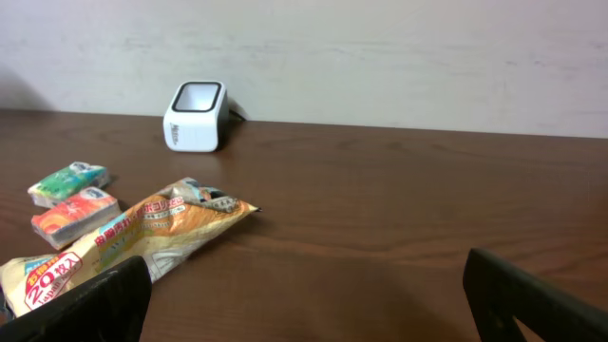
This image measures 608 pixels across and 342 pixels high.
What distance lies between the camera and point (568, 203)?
387 millimetres

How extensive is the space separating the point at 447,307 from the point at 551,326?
231 mm

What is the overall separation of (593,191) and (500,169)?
4.33 inches

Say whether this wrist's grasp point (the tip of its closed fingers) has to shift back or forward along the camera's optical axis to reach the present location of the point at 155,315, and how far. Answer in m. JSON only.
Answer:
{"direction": "forward", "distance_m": 0.164}

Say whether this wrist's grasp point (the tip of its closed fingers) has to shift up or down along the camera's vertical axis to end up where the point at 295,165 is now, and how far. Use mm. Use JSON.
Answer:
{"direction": "up", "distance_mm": 41}

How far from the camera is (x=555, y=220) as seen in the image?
0.360 m

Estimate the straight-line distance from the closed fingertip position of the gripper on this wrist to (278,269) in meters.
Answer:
0.216

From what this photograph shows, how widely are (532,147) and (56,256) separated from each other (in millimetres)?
661

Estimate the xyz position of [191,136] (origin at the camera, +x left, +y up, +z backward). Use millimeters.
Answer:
(175, 53, -490)

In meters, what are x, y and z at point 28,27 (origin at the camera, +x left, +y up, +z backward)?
(0.519, 0.272, -0.583)

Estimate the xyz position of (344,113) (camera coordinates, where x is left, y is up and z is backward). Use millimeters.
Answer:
(-83, 108, -593)

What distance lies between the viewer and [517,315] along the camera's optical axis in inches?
2.86

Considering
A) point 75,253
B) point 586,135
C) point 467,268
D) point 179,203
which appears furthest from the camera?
point 586,135

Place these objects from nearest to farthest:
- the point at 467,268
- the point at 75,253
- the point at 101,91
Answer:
1. the point at 467,268
2. the point at 75,253
3. the point at 101,91

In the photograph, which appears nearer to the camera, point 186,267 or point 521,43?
point 186,267

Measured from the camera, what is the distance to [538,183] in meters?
0.428

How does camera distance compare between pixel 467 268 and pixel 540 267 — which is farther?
pixel 540 267

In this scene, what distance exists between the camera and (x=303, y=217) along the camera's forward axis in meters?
0.368

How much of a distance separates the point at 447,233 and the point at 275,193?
21.3 centimetres

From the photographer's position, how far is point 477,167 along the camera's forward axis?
0.463 metres

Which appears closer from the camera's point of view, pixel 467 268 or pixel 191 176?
pixel 467 268

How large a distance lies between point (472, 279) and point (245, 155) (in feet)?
1.434

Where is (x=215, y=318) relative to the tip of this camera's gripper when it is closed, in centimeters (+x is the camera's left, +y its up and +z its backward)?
(7.2, -9.0, -16.2)

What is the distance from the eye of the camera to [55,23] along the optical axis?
572 mm

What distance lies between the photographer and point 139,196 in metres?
0.404

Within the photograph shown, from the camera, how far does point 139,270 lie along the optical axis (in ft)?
0.287

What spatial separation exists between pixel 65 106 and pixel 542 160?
0.925 m
